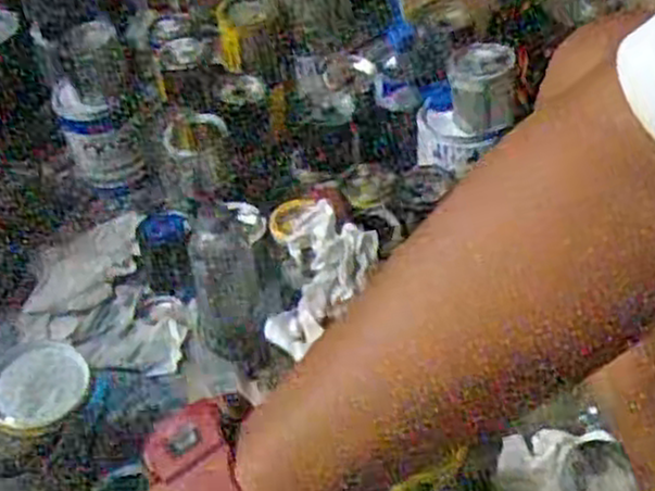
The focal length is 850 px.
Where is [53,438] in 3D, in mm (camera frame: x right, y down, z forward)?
(-233, 164, 714)

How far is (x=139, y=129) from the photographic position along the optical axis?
106.2cm

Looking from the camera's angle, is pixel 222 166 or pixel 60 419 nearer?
pixel 60 419

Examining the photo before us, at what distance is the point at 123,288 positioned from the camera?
3.222ft

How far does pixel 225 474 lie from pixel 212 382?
0.565m

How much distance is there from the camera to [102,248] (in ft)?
3.360

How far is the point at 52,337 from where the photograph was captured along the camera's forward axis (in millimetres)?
925

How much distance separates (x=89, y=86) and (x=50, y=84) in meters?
0.048

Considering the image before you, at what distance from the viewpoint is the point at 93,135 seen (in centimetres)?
105.8

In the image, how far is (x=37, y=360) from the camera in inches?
29.41

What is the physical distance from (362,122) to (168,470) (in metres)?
0.731

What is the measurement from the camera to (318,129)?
1019 millimetres

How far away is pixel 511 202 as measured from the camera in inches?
13.96

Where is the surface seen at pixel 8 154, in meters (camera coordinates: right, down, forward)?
(-0.396, -0.112, 1.038)

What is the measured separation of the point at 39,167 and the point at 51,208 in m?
0.052

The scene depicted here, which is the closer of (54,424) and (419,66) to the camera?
(54,424)

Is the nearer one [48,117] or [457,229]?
[457,229]

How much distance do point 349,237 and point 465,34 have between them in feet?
1.059

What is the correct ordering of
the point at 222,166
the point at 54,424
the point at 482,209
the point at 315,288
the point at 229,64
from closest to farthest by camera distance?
1. the point at 482,209
2. the point at 54,424
3. the point at 315,288
4. the point at 222,166
5. the point at 229,64

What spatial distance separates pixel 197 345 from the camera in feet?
2.910

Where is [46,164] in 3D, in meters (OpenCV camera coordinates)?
(-0.353, -0.102, 1.052)

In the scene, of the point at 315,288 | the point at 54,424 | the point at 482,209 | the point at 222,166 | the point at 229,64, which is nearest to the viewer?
the point at 482,209

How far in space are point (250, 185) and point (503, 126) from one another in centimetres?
30.4
